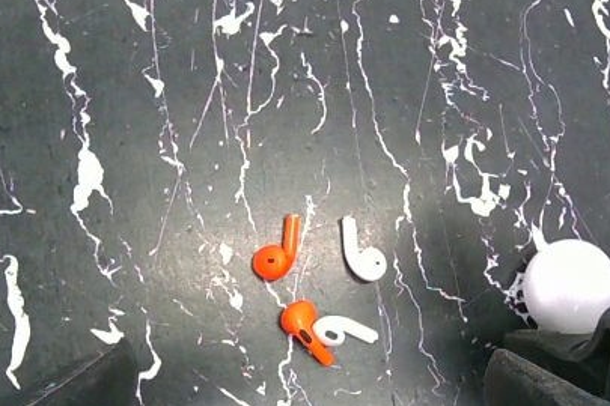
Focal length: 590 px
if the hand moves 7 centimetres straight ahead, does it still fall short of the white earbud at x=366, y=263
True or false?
true
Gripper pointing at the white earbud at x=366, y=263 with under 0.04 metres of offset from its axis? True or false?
false
